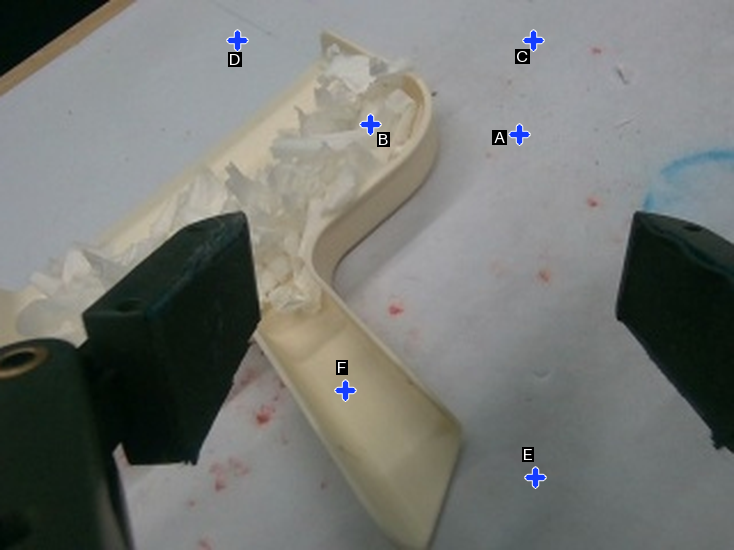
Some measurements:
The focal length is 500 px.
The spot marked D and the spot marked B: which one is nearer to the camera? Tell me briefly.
The spot marked B sits closer.

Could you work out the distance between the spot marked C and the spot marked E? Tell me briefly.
roughly 16.7cm

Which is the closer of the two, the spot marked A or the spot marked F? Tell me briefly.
the spot marked F

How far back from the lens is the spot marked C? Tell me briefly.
About 19.6cm from the camera.

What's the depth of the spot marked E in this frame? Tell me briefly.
About 11.6cm from the camera.

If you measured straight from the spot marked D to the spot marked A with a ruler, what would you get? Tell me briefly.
I'd say 18.6cm.

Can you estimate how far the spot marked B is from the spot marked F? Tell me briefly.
Roughly 9.0cm in a straight line.

